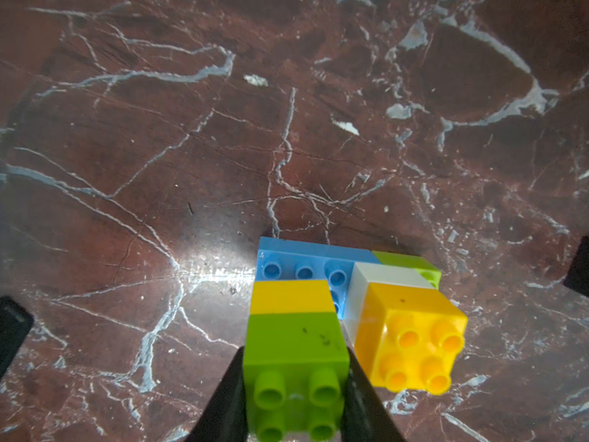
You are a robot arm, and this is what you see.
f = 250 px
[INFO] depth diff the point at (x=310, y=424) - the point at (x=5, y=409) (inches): -3.0
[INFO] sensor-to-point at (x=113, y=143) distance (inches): 4.8
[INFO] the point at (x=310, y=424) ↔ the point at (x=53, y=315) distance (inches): 6.1
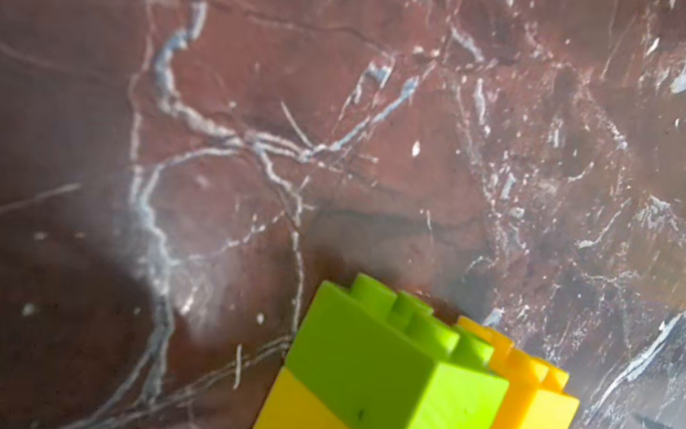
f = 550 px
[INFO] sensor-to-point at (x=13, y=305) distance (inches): 2.9
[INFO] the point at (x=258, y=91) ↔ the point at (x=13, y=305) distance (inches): 1.9
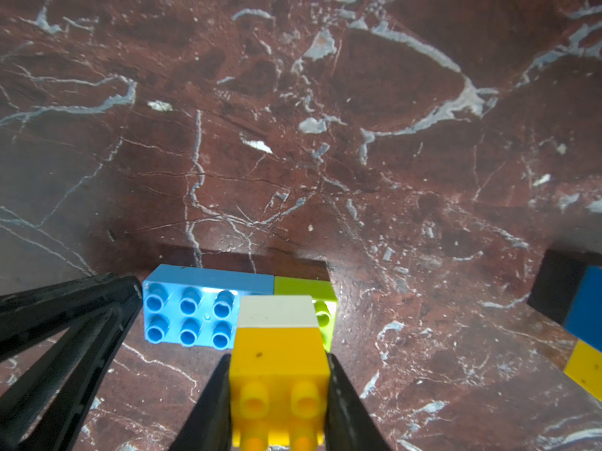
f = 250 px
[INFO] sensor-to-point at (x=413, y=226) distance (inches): 5.5
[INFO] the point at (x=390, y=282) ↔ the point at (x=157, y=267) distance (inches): 5.1
